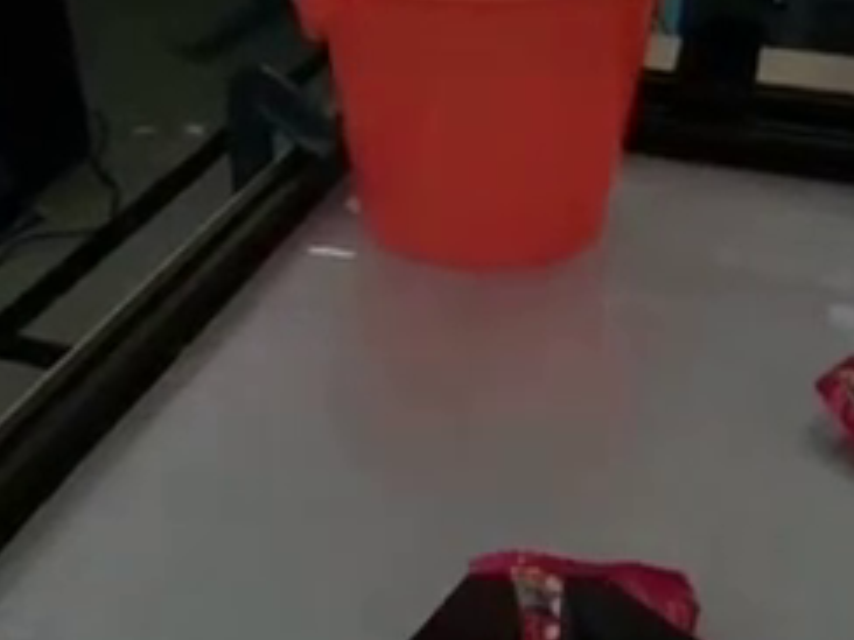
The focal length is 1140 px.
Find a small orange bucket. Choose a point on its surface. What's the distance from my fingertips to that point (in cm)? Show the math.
Where the fingertips would meet: pixel (553, 635), depth ~ 11.0 cm
Small orange bucket: pixel (488, 57), depth ~ 40.8 cm
Forward = object depth - fingertip depth = 40.8 - 11.0 = 29.8 cm
Right of the fingertips ~ 0.4 cm
Down from the fingertips ~ -15.6 cm
Distance = sqrt(forward**2 + right**2 + down**2) = sqrt(29.8**2 + 0.4**2 + (-15.6)**2) = 33.6 cm
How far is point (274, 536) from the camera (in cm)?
34.3
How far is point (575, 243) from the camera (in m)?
0.479
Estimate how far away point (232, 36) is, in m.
3.085
